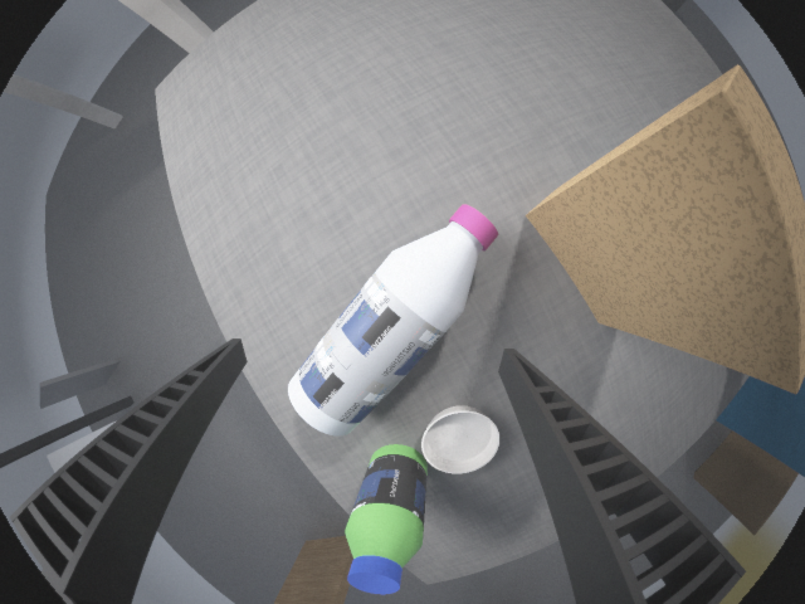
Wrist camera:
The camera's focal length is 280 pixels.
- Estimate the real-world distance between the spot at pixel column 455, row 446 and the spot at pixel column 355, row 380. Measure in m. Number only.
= 0.116
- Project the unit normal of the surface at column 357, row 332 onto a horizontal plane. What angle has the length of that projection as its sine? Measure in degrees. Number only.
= 23
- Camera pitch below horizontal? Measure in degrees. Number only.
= 82
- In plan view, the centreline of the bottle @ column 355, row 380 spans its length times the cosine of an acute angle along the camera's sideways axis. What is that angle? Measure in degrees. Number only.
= 50
